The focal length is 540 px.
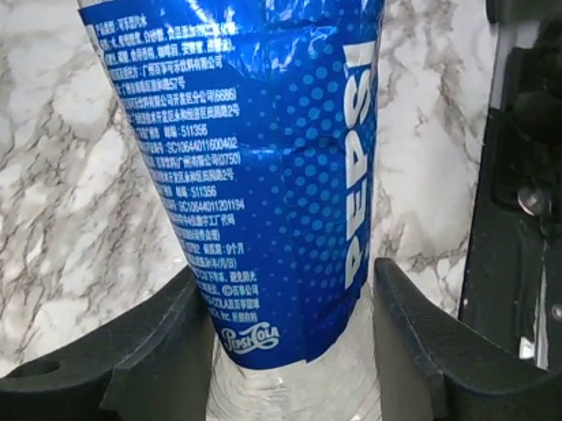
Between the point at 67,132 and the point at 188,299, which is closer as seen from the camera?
the point at 188,299

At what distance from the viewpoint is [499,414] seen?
0.148 ft

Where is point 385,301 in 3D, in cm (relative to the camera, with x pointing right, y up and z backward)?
(2.2, -1.9, -11.2)

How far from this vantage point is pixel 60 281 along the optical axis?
368 millimetres

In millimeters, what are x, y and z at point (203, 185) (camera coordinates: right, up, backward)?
(-14, 5, -101)

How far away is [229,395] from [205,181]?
0.060 metres

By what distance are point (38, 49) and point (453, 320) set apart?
463 mm

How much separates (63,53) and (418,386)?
466mm

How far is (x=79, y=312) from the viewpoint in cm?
36.0

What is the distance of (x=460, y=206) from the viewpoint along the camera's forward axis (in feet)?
1.438

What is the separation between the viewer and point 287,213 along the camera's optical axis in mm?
104

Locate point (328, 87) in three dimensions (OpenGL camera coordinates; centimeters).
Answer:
(0.9, 2.2, -9.7)

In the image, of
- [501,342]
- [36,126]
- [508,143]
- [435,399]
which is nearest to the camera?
[435,399]

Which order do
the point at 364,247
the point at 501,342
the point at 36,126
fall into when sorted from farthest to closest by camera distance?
the point at 36,126
the point at 501,342
the point at 364,247

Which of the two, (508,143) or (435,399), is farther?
(508,143)

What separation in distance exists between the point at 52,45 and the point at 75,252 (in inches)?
7.80

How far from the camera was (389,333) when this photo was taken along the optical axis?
107 mm

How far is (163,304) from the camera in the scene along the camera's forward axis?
11.0 centimetres

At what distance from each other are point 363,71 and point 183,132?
36mm

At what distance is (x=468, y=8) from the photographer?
56.7cm

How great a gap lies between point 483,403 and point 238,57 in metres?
0.066

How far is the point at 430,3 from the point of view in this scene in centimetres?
56.1
